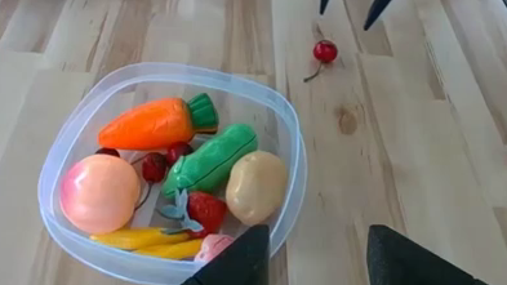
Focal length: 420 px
### From the camera, which is not to the left of the other, the green pepper at (210,159) or the peach-pink fruit at (99,191)?
The green pepper

### Would lifting the orange carrot at (147,123) straight up in the picture leave it on the right side of the image?
No

### In this photo, which edge of the green pepper at (210,159) faces toward the peach-pink fruit at (99,191): right or left?
Left

### Which is safer from a crop that removes the top part of the photo, the peach-pink fruit at (99,191) or the orange carrot at (147,123)?
The peach-pink fruit

